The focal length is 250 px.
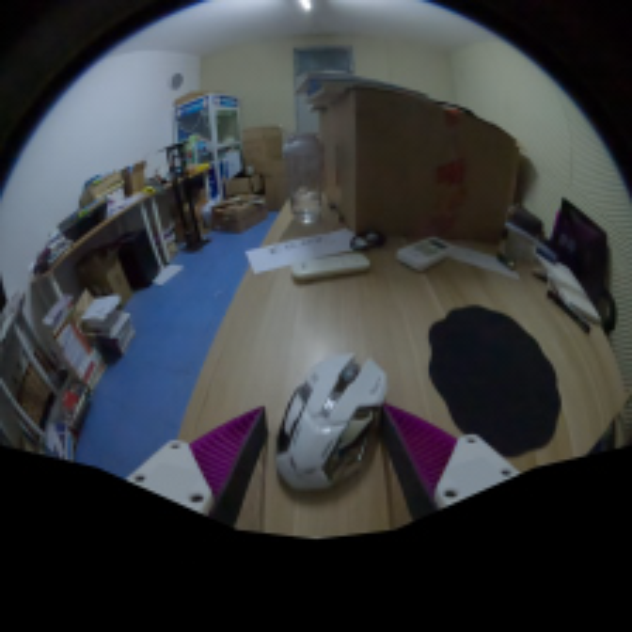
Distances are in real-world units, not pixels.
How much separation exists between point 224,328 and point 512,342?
0.370 meters

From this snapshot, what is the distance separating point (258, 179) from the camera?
2.702m

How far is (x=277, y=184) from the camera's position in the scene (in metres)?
2.748

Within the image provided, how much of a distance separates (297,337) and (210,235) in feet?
8.649

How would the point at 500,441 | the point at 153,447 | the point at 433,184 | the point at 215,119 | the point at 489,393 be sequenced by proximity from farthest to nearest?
1. the point at 215,119
2. the point at 153,447
3. the point at 433,184
4. the point at 489,393
5. the point at 500,441

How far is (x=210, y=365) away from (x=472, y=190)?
577 millimetres

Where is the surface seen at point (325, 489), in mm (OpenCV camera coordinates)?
(7, 130, 150)

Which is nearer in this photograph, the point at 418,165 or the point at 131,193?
the point at 418,165

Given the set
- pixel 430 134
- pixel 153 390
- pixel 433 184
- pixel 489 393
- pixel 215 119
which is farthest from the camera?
pixel 215 119

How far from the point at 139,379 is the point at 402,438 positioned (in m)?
1.385

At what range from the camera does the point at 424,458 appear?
8.5 cm

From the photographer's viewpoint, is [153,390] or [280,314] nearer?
[280,314]

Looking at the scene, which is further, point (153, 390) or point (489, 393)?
point (153, 390)

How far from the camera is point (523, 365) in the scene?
0.699 feet

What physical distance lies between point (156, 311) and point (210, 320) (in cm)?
49.8

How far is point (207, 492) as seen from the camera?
62mm

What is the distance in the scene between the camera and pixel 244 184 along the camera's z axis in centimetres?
259.4

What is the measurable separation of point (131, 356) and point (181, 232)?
1.616 m

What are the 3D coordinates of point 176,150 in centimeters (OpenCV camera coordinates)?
(-133.7, -156.8, 165.2)

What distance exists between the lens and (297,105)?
2.476 m

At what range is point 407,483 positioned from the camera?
0.271ft

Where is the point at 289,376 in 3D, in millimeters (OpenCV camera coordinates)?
(-26, 59, 234)

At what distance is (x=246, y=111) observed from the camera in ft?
8.406
